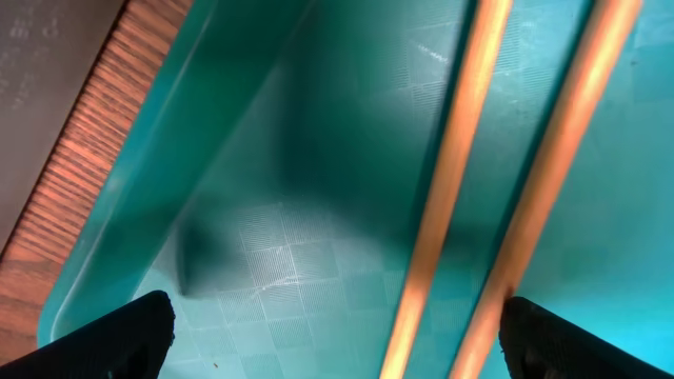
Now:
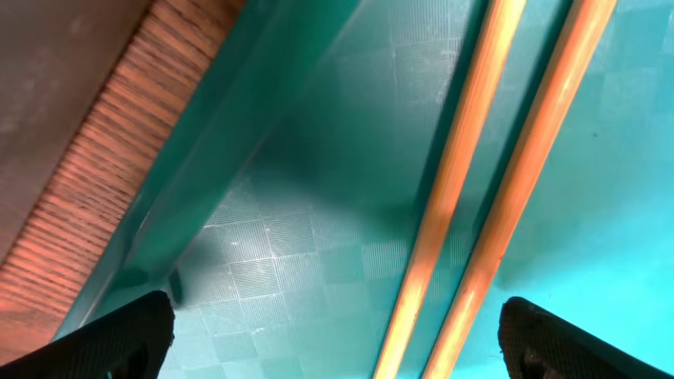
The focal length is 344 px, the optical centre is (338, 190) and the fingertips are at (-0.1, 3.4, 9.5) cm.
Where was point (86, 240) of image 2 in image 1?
[98, 187]
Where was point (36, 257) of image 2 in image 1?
[52, 204]
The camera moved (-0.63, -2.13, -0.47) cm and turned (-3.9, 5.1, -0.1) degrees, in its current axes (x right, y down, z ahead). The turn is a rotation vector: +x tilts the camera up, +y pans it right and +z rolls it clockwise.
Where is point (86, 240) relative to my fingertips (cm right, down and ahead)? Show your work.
Same point in image 1: (98, 187)
Lens distortion: small
Without the rotation = (98, 187) rotated by (3.9, -5.1, 0.1) degrees = (48, 162)
Disparity in y = 162 − 240 = -78 px
Pixels from centre = 162 − 190 = -28 px
Depth = (focal length × move down − pixels from centre × move ahead) ÷ disparity = (344 × (-2.13) − (-28) × (-0.47)) ÷ (-78) = (-732.72 − 13.16) ÷ (-78) = -745.88 ÷ (-78) = 9.6 cm
Right of the camera = (x − centre x) × depth ÷ focal length = (86 − 338) × 9.6 ÷ 344 = -7.0 cm
Down from the camera = (y − centre y) × depth ÷ focal length = (240 − 190) × 9.6 ÷ 344 = 1.4 cm
From the fingertips = (right, down, depth) − fingertips = (-7.0, 1.4, 9.6) − (-0.1, 3.4, 9.5) = (-6.9, -2.0, 0.1) cm
Is that point where the fingertips would close? no
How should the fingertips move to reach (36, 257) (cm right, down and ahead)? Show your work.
Same point in image 1: (52, 204)
Lens distortion: small
Without the rotation = (52, 204) rotated by (3.9, -5.1, 0.1) degrees = (-4, 180)
Disparity in y = 180 − 257 = -77 px
Pixels from centre = 180 − 190 = -10 px
Depth = (focal length × move down − pixels from centre × move ahead) ÷ disparity = (344 × (-2.13) − (-10) × (-0.47)) ÷ (-77) = (-732.72 − 4.7) ÷ (-77) = -737.42 ÷ (-77) = 9.6 cm
Right of the camera = (x − centre x) × depth ÷ focal length = (36 − 338) × 9.6 ÷ 344 = -8.4 cm
Down from the camera = (y − centre y) × depth ÷ focal length = (257 − 190) × 9.6 ÷ 344 = 1.9 cm
From the fingertips = (right, down, depth) − fingertips = (-8.4, 1.9, 9.6) − (-0.1, 3.4, 9.5) = (-8.3, -1.5, 0.1) cm
Is that point where the fingertips would close? no
